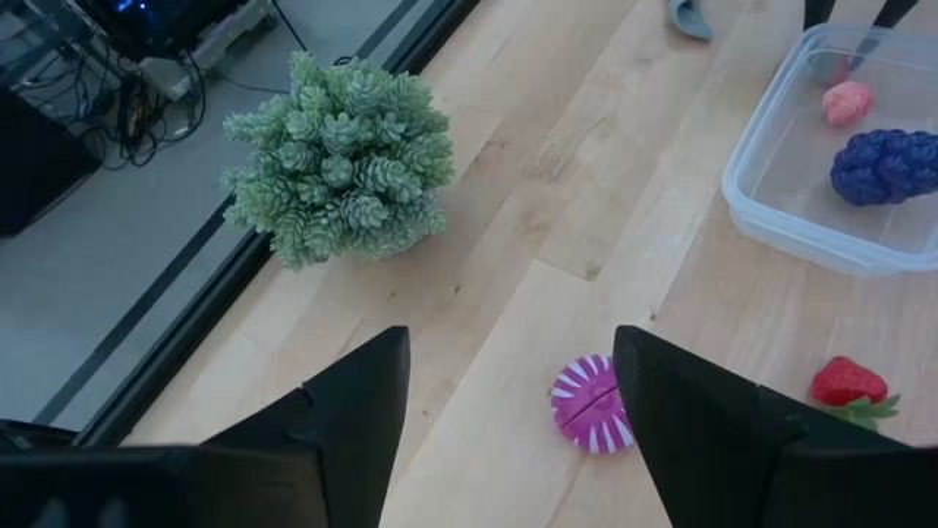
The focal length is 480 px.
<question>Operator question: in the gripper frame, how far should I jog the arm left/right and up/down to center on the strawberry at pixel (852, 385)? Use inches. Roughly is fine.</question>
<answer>To line the gripper up with the strawberry at pixel (852, 385) in its own frame, it should move 7 in right and 3 in down.</answer>
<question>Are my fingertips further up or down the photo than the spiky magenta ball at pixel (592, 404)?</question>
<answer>In the photo, the fingertips appear further up.</answer>
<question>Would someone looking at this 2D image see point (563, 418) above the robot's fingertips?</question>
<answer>No.</answer>
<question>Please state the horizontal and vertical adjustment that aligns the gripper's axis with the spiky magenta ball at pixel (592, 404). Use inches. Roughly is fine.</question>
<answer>The in-plane displacement from the gripper axis to the spiky magenta ball at pixel (592, 404) amounts to 2 in right and 4 in down.</answer>
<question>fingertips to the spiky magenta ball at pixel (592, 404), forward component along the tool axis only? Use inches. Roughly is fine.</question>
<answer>The forward distance from the fingertips along the gripper's axis to the spiky magenta ball at pixel (592, 404) is 5 in.</answer>
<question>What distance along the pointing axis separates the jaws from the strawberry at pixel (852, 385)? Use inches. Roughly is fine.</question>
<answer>The forward distance from the fingertips along the gripper's axis to the strawberry at pixel (852, 385) is 5 in.</answer>
